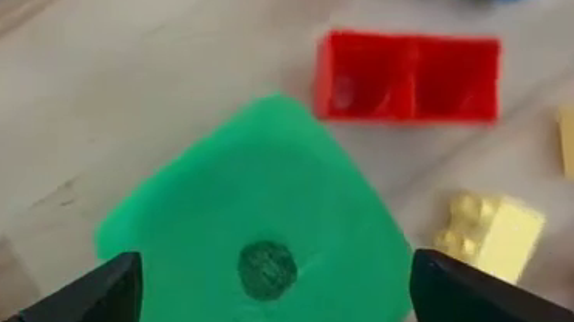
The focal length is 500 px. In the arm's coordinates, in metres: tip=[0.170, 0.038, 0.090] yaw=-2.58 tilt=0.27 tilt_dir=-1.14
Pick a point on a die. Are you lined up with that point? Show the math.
Die: at (262, 271)
Where the gripper would land: (268, 244)
Gap right in the image ≈ -0.001 m
Gap up in the image ≈ -0.008 m
Image right, in the arm's axes = (cos(yaw), sin(yaw)) = (cos(-2.58), sin(-2.58)) = (-0.846, -0.533)
Image up, in the arm's axes = (-sin(yaw), cos(yaw)) = (0.533, -0.846)
Move = gap right * image right + gap up * image up = -0.001 * (-0.846, -0.533) + (-0.008) * (0.533, -0.846) = (-0.003, 0.007) m
Goal = tip + move = (0.170, 0.038) + (-0.003, 0.007) = (0.167, 0.045) m
Distance to move = sqrt((-0.003)^2 + 0.007^2) = 0.008 m
Lined up (within 0.02 m)? 0.008 < 0.02, so yes
